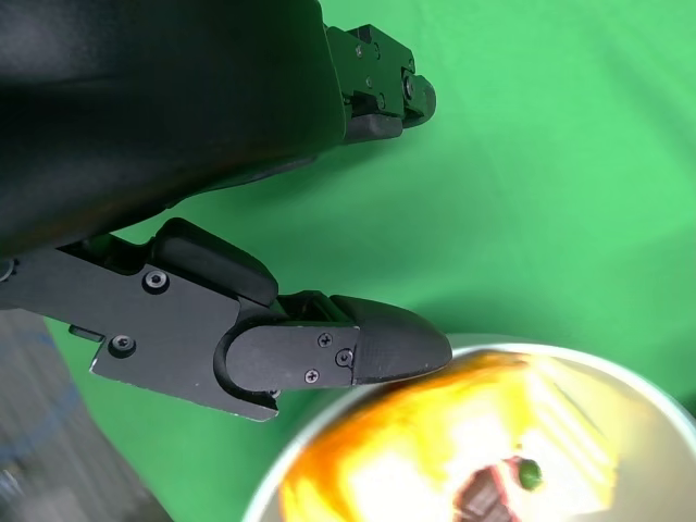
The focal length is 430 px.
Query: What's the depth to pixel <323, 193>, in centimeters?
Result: 22.8 centimeters.
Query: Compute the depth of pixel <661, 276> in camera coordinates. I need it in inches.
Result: Roughly 9.6 inches.
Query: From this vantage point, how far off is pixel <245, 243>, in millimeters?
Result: Somewhere near 229 millimeters.
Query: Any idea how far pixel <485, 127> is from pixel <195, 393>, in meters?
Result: Roughly 0.190 meters in a straight line.
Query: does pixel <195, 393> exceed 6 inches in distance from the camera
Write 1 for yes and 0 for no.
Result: 0
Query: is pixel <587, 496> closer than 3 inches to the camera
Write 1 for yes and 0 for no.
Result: 0
